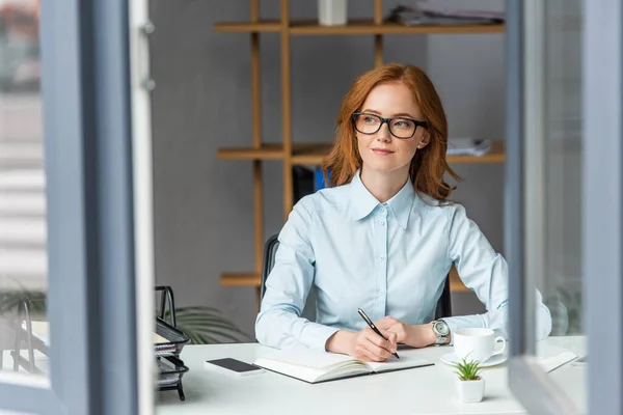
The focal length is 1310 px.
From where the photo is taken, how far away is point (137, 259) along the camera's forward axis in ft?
6.24

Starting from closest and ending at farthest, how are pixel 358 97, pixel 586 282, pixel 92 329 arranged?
pixel 586 282 → pixel 92 329 → pixel 358 97

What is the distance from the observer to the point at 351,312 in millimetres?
3593

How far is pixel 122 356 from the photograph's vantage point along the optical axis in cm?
188

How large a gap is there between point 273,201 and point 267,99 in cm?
48

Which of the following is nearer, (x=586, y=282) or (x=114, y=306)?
(x=586, y=282)

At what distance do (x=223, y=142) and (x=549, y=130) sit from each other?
4.13 meters

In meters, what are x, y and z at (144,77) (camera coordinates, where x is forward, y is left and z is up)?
(1.89, 0.24, 0.19)

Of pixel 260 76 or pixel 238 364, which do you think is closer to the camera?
pixel 238 364

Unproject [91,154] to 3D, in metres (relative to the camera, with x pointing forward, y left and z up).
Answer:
(1.86, 0.31, 0.08)

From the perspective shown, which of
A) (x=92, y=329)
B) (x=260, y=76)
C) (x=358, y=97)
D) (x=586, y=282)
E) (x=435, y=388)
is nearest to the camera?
(x=586, y=282)

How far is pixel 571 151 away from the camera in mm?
1739

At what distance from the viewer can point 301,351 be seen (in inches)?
122

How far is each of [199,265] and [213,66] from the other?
3.01 feet

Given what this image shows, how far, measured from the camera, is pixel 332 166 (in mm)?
4008

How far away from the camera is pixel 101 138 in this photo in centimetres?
186

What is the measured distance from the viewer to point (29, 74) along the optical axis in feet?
6.10

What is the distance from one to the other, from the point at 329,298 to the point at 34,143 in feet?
6.02

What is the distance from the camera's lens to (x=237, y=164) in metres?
6.01

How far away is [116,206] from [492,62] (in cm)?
428

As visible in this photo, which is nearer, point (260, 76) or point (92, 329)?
point (92, 329)

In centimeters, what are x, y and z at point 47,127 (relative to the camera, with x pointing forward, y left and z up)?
(186, 38, 11)

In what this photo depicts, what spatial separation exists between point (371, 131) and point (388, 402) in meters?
1.17
